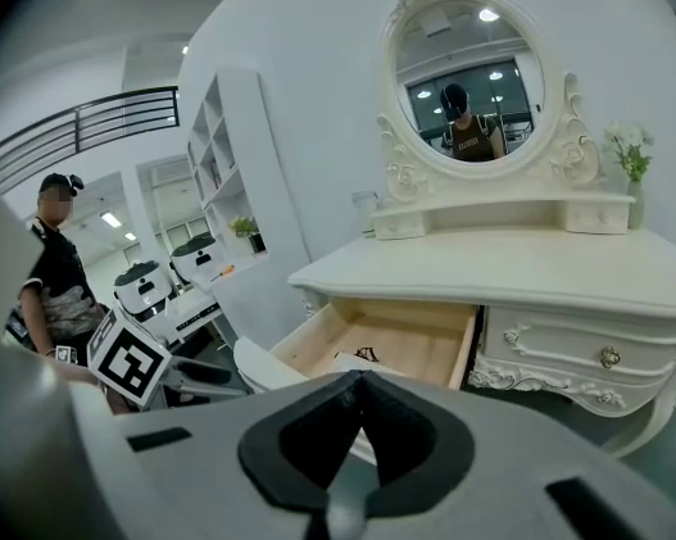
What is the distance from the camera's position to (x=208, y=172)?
1329 mm

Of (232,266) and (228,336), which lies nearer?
(232,266)

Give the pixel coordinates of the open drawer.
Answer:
[390,337]

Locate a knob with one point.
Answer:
(609, 357)

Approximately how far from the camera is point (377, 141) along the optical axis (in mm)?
625

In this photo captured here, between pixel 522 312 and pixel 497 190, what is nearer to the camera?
pixel 522 312

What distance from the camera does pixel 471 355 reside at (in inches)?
10.89

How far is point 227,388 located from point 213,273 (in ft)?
3.67

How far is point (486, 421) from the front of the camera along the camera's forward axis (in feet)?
0.14

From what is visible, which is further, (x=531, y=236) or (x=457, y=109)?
(x=457, y=109)

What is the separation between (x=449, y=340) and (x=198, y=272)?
7.422 feet

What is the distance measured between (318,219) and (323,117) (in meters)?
0.49

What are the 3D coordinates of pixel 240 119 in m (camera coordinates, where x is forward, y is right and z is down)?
(0.846, -0.540, -0.796)

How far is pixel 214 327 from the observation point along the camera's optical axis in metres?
1.77

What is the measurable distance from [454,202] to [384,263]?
266mm

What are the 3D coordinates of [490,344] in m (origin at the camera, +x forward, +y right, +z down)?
(0.247, 0.249, 0.123)

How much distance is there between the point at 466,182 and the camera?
46.6cm

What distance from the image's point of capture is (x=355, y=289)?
35.7 cm

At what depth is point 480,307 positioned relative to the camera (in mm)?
257
